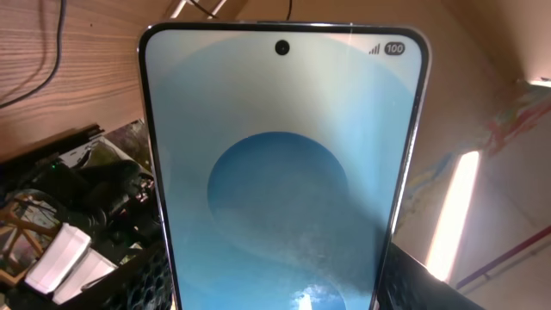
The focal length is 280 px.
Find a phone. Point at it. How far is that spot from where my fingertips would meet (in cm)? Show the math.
Where the fingertips would meet: at (273, 254), depth ≈ 9.5 cm
Phone: at (281, 102), depth ≈ 7.1 cm
Forward = object depth - fingertip depth = 7.1 - 9.5 = -2.4 cm
Right of the fingertips ≈ 0.2 cm
Down from the fingertips ≈ -4.7 cm
Total distance = √(forward² + right² + down²) = √((-2.4)² + 0.2² + (-4.7)²) = 5.3 cm
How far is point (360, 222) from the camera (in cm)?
8.1
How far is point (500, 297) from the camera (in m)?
1.68
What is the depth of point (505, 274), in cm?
171.5
